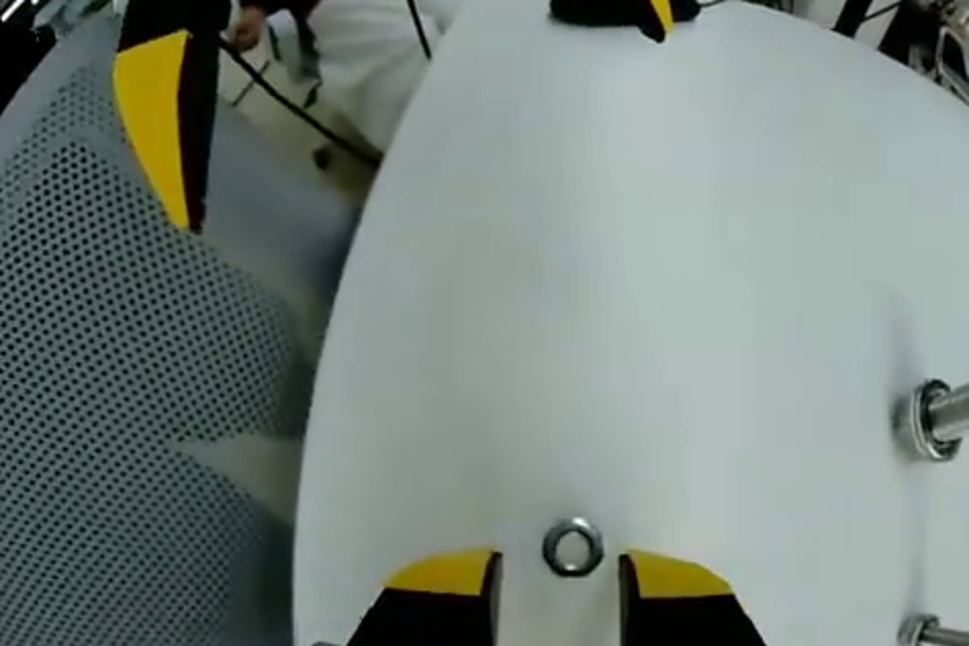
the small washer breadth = 2.0cm.
